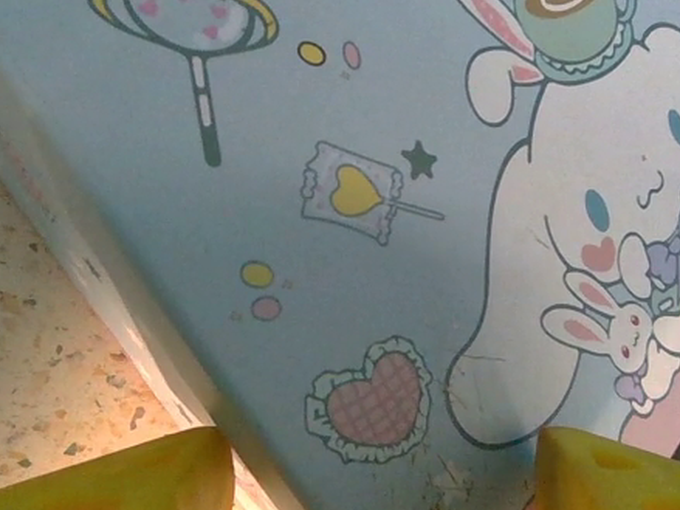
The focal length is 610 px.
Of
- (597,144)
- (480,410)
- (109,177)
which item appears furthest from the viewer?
(597,144)

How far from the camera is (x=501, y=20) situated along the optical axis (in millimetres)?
98

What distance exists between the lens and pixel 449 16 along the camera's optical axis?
0.303 ft

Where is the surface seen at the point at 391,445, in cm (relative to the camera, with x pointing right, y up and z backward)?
(0.7, -2.5, -8.0)

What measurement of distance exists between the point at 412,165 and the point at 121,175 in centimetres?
4.0

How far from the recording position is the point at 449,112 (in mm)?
90

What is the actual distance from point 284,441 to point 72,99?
45 millimetres

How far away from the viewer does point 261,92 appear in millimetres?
76

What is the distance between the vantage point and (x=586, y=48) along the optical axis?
10.9 cm

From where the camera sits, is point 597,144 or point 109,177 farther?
point 597,144

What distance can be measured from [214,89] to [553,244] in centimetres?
6.0

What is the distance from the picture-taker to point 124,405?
13.5 cm

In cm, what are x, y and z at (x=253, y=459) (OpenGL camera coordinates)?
(-1.2, -2.7, -8.2)

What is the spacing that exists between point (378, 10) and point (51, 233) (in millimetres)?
69

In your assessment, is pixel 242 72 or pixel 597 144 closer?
pixel 242 72

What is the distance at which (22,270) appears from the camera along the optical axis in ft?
0.420

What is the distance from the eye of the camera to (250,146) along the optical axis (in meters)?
0.074

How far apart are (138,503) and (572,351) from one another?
0.225 ft

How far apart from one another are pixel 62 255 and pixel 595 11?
0.111 metres

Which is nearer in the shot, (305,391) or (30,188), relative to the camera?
(305,391)

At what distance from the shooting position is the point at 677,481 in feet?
0.232

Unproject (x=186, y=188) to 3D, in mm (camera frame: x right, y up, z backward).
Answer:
(-17, 8, -70)

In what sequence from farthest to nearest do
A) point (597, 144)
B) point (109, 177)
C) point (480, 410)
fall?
point (597, 144) > point (480, 410) > point (109, 177)
